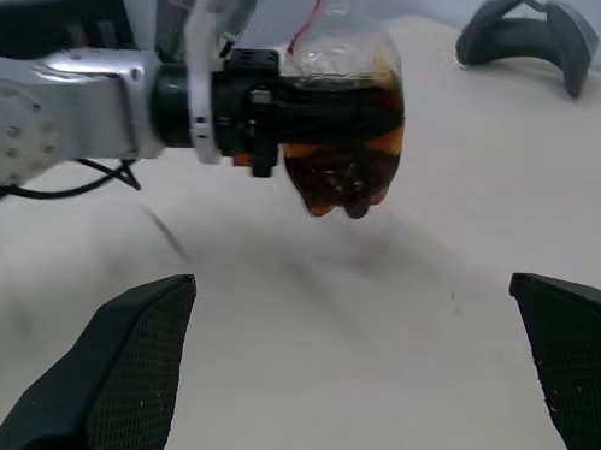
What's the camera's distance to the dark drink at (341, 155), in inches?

Somewhere near 11.6 inches.

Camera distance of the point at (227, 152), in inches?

The point at (227, 152) sits about 11.5 inches away.

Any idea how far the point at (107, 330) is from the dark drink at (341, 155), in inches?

Roughly 9.3 inches in a straight line.

